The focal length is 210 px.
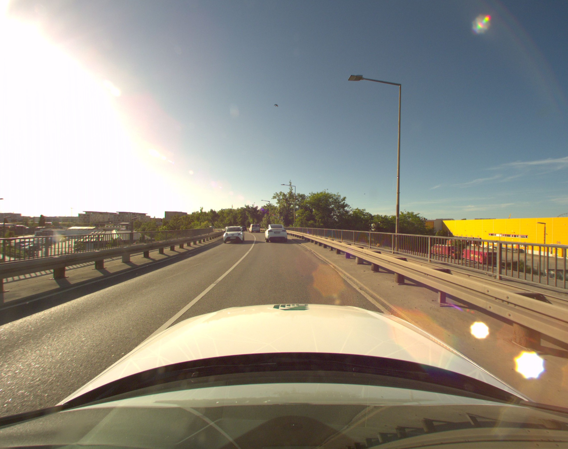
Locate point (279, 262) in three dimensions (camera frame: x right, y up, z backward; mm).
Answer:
(-359, -1577, -8603)

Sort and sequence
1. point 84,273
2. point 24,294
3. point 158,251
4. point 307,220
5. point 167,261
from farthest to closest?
point 307,220, point 158,251, point 167,261, point 84,273, point 24,294

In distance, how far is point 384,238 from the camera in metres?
11.3

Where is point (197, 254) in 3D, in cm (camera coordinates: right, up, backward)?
(-508, -174, -1189)

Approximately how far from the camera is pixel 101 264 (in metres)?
7.41

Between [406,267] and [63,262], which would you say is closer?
[406,267]

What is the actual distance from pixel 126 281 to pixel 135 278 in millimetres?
348

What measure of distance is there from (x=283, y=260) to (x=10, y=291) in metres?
7.56

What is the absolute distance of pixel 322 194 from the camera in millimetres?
39789

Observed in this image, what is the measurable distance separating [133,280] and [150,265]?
8.09 ft

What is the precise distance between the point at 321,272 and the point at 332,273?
406 mm

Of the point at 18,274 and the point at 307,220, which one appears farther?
the point at 307,220

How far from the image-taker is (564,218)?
71175 mm

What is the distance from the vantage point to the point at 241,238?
782 inches

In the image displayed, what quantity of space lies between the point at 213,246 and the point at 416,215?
4385cm

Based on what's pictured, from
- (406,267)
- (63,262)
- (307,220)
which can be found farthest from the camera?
(307,220)

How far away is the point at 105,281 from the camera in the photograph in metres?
6.22

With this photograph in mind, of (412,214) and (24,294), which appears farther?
(412,214)

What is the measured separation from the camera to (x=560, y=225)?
237 ft

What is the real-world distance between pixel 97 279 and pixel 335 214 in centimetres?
3655

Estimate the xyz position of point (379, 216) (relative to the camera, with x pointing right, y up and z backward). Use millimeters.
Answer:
(20123, 1469, -46875)

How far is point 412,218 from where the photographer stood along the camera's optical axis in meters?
45.6

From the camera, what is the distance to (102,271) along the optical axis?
7.13m
